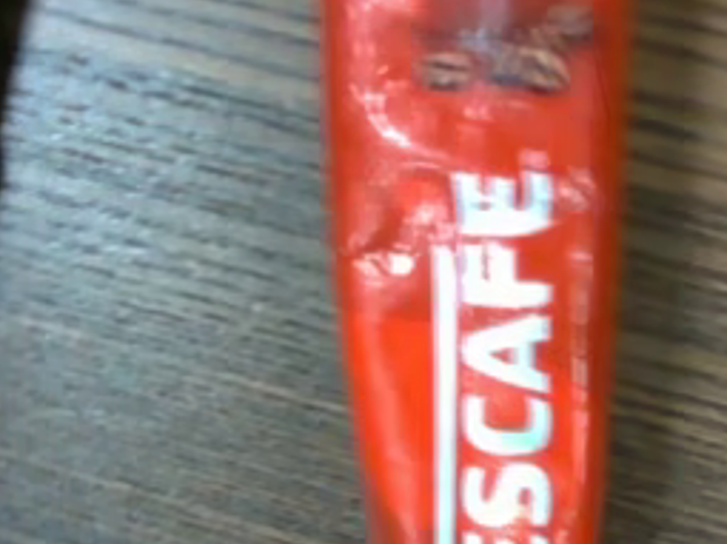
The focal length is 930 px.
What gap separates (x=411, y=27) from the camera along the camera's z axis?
3.25 inches

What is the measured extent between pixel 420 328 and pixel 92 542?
0.050m

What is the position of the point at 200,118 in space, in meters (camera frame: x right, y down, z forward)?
(-0.017, -0.017, 0.108)

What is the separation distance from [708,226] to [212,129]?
0.182ft

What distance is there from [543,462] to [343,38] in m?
0.041

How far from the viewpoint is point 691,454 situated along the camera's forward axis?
9.4 cm

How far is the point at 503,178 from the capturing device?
81 mm

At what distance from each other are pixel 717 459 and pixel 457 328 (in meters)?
0.035

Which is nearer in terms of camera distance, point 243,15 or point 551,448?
point 551,448

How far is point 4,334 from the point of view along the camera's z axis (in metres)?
0.110

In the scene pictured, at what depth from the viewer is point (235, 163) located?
10.7 cm

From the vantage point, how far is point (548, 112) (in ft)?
0.265

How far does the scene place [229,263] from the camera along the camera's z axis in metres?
0.106

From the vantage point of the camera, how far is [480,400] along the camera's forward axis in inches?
3.14

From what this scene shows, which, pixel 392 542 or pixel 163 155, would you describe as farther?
pixel 163 155

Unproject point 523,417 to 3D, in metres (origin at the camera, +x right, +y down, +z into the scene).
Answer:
(0.014, 0.013, 0.079)

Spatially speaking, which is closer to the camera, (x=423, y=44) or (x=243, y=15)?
(x=423, y=44)

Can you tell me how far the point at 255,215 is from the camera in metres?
0.106

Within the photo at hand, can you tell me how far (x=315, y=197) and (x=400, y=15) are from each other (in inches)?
1.08

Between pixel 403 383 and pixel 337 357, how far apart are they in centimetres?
2.2

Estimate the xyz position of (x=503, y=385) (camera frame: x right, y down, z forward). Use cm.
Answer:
(1.2, 1.0, 8.0)
